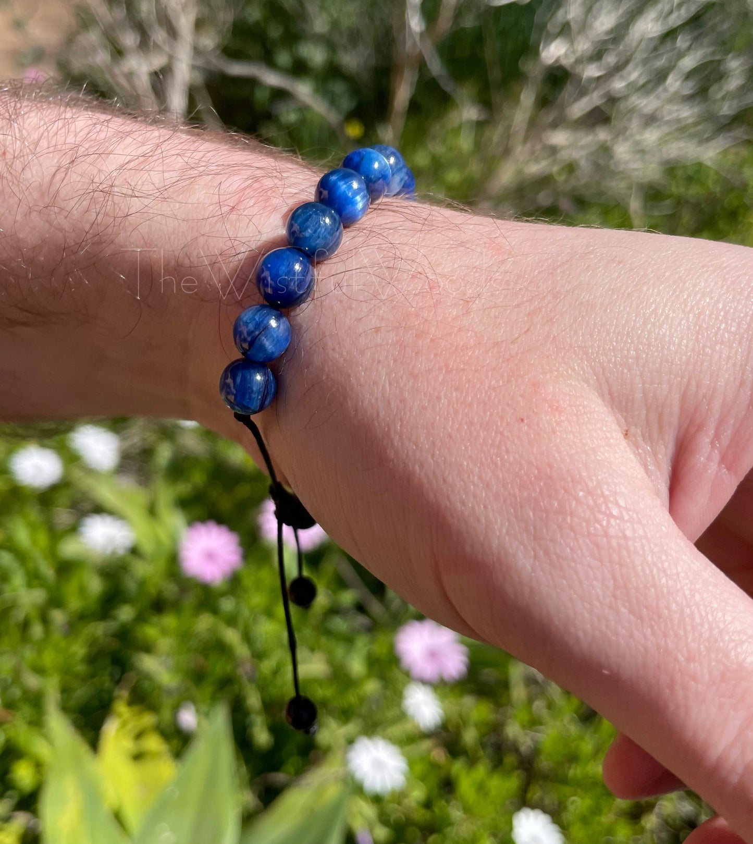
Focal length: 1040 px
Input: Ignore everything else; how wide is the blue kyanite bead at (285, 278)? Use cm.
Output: Approx. 1.0 cm.
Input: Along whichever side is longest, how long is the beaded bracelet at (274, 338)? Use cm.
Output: Approx. 9.9 cm.
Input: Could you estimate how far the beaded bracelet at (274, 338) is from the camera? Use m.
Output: Approx. 0.179 m.
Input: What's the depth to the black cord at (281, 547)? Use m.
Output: Approx. 0.193 m.
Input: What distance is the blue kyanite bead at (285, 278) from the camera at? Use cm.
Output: Approx. 18.0 cm.
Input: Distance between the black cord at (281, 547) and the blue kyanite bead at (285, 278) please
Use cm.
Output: Approx. 5.0 cm.
